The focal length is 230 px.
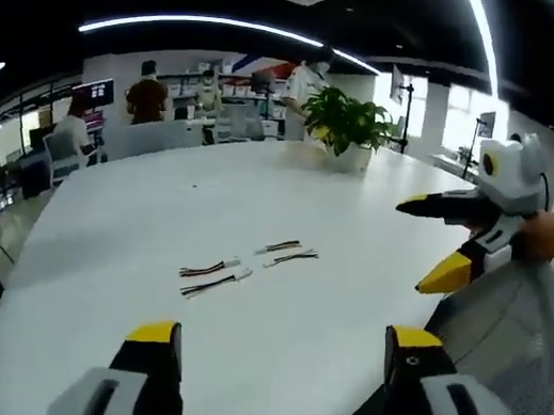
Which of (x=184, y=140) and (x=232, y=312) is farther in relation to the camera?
(x=184, y=140)

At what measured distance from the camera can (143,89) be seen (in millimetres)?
2254

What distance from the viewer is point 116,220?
0.402 meters

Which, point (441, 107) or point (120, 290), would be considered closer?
point (120, 290)

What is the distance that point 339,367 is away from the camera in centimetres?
18.2

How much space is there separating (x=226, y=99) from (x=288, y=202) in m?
5.454

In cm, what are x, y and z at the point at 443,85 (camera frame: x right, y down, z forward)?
(412.5, -319.9, 390.1)

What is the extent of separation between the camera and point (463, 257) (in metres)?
0.125

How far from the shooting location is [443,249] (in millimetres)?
400

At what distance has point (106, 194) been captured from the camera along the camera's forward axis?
0.521 meters

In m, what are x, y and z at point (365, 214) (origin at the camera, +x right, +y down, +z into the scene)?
(0.215, 0.016, 0.519)

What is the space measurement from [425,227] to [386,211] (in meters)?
0.116

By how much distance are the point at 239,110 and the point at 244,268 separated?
2820 millimetres

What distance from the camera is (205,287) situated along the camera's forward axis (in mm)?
275

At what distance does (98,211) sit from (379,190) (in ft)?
2.754

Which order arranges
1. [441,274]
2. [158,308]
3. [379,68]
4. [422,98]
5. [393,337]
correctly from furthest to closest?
1. [379,68]
2. [422,98]
3. [158,308]
4. [441,274]
5. [393,337]

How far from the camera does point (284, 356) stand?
0.195 meters

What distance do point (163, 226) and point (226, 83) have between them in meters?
5.689

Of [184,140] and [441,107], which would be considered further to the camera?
[441,107]

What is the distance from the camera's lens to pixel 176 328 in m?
0.093

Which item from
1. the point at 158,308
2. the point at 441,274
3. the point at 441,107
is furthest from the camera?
the point at 441,107

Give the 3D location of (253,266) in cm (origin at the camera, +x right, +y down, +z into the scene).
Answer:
(-3.5, 8.7, 32.6)

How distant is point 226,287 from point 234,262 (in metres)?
0.052
